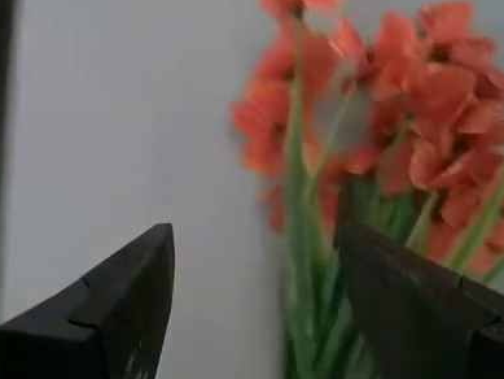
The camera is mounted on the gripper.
(1) Tell me how much farther the gripper must advance to line up with the coral blossoms at x=389, y=117. (Unit: centimeters) A rough figure will do.
Solution: 6 cm forward.
(2) Report the coral blossoms at x=389, y=117's offset above or below the gripper's aim line in the gripper's frame. (Unit: centimeters) A rough figure will do.
Solution: Looks like 2 cm up.
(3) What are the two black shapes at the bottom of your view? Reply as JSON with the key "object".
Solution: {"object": "gripper fingers"}
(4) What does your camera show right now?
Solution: A blurry bunch of red-orange flowers with long green stems and leaves is against a plain grey surface, with two dark gripper fingers in front.
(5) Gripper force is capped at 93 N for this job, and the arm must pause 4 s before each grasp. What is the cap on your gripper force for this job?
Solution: 93 N
(6) Tell me the sideways offset of the coral blossoms at x=389, y=117 relative to the end effector. (Unit: centimeters) A rough figure will do.
Solution: From here, 5 cm to the right.
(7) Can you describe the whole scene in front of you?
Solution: Red-orange blossoms on green stems fill much of the right side, while the left side is mostly a plain grey surface with a dark strip along its edge. My two black gripper fingers reach in from the bottom corners, with the right one overlapping the greenery. The image is somewhat blurred.
